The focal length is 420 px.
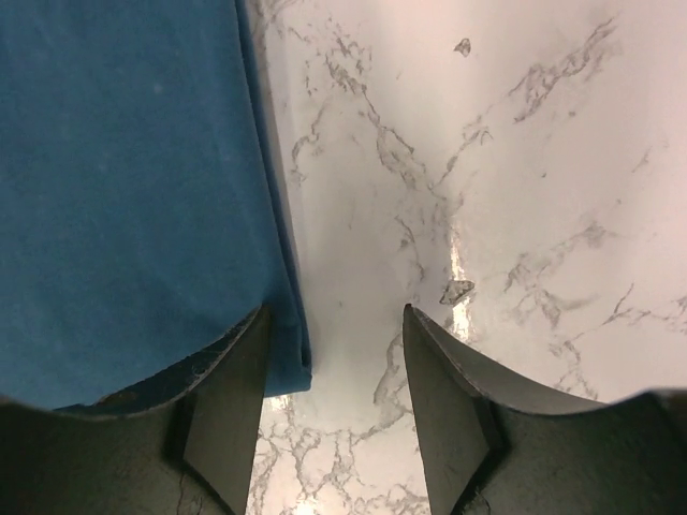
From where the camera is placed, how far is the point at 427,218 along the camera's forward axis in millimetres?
147

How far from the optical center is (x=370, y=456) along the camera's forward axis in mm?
166

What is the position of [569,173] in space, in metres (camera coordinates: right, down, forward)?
(0.077, -0.029, 0.140)

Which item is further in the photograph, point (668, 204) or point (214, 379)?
point (668, 204)

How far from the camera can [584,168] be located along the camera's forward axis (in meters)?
0.139

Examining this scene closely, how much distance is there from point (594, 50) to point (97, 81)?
165mm

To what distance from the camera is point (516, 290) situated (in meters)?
0.148

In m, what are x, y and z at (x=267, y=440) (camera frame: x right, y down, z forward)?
(-0.030, 0.073, 0.168)

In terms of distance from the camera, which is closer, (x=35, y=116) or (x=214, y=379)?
(x=214, y=379)

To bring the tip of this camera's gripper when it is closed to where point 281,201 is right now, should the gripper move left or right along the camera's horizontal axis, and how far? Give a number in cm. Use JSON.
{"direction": "left", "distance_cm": 1.9}

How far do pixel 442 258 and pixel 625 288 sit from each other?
64 millimetres

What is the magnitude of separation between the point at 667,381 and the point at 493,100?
0.119m

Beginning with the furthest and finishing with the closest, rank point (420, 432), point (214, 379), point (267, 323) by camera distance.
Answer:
1. point (267, 323)
2. point (420, 432)
3. point (214, 379)

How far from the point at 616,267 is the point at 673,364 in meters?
0.042

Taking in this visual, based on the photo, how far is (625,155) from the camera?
13.7cm

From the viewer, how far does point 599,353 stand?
0.493ft

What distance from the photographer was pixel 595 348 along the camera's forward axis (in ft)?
0.492

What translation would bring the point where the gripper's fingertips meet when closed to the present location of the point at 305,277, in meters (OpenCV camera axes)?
(-0.011, -0.014, 0.005)

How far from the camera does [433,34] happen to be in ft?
0.445

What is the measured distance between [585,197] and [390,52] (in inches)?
3.22

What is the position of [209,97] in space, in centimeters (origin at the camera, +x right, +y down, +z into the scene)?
(-4.4, -5.4, 14.0)

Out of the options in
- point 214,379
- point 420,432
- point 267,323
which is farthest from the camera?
point 267,323

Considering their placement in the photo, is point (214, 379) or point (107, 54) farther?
point (107, 54)

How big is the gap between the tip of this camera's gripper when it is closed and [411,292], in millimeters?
29

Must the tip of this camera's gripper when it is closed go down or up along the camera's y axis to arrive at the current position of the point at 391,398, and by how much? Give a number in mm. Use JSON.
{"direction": "down", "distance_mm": 33}

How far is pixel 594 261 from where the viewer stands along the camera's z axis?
0.474ft

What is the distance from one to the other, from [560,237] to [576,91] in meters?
0.048
